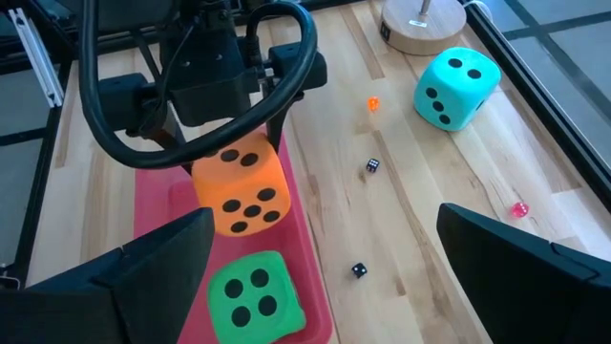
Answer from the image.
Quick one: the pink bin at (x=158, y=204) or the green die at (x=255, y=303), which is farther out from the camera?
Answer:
pink bin
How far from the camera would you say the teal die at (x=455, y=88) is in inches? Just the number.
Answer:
15.2
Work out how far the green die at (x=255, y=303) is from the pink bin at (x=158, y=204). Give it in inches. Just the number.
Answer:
8.4
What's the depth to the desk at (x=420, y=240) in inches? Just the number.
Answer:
14.9
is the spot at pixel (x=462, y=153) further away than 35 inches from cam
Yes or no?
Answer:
no
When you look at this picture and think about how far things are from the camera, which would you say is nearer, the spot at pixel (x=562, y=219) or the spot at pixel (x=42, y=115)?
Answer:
spot at pixel (x=562, y=219)
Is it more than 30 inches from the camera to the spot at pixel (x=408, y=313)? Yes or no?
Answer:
no
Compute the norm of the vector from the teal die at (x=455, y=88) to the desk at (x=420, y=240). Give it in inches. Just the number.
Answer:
7.6
